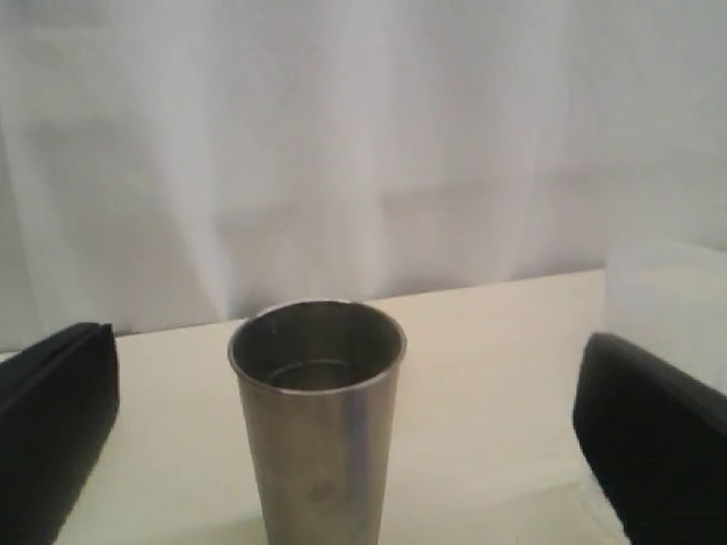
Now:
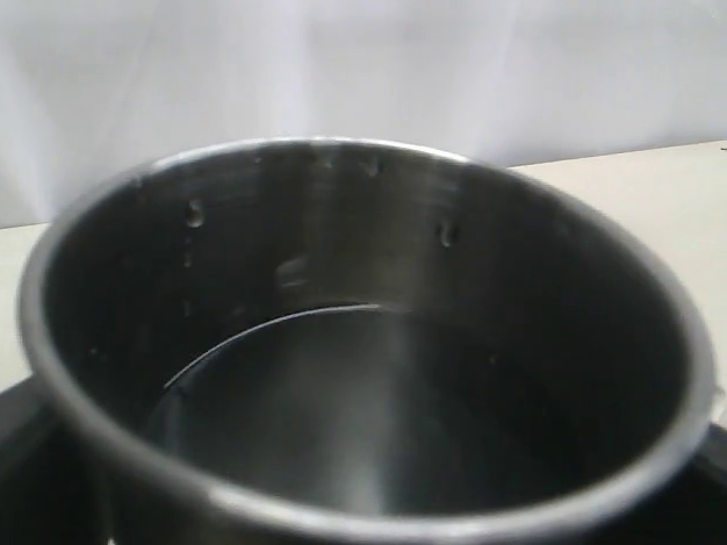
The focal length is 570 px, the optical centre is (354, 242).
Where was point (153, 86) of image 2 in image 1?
[289, 236]
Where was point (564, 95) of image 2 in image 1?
[587, 224]
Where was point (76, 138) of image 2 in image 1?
[245, 268]
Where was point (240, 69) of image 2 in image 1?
[341, 223]
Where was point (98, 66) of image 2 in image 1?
[259, 228]
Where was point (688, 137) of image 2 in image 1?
[720, 249]
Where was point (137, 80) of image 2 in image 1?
[280, 234]
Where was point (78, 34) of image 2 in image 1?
[250, 212]
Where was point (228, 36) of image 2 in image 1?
[333, 205]
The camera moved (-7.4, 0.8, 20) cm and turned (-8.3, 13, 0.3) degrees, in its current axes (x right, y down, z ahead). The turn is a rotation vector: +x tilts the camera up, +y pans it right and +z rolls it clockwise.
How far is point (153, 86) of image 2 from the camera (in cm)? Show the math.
Match in image 1: (289, 236)
Lens distortion: small
With the camera's turn undone = (289, 236) rotated by (8.3, -13, -0.3) degrees = (150, 150)
Parallax in y = 150 - 86 = 64 px
Pixels from centre = 150 - 242 = -92 px
Depth = (focal length * move down - pixels from centre * move ahead) / parallax = (570 * 0.8 - (-92) * 20) / 64 = (456 - (-1840)) / 64 = 2296 / 64 = 35.9 cm
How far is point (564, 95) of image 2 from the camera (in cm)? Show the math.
Match in image 1: (587, 224)
Lens distortion: small
With the camera's turn undone = (587, 224) rotated by (8.3, -13, -0.3) degrees = (448, 143)
Parallax in x = 448 - 564 = -116 px
Pixels from centre = 448 - 354 = 94 px
Depth = (focal length * move right - pixels from centre * move ahead) / parallax = (570 * (-7.4) - 94 * 20) / (-116) = (-4218 - 1880) / (-116) = -6098 / (-116) = 52.6 cm
